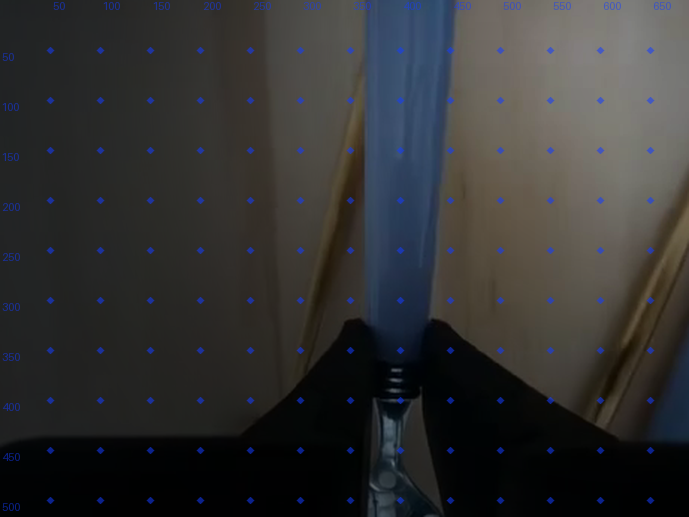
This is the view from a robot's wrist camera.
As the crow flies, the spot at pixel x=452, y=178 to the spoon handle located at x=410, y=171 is 42 mm.
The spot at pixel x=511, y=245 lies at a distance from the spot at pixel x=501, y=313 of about 18 mm.
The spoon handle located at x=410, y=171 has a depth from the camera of 85 mm.
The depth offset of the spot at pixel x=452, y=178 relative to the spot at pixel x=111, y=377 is -27 mm.
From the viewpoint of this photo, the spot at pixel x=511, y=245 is 122 mm away.
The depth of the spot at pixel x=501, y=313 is 125 mm.
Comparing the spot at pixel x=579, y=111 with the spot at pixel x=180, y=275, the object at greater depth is the spot at pixel x=180, y=275.
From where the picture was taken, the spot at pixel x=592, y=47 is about 113 mm away.
